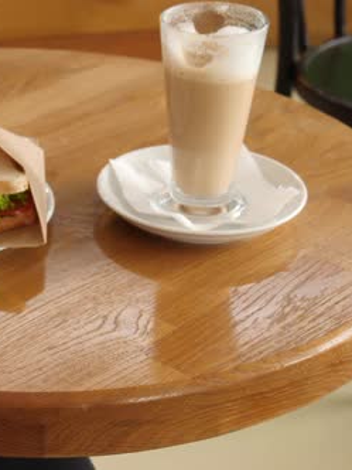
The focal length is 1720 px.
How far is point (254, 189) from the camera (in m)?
1.239
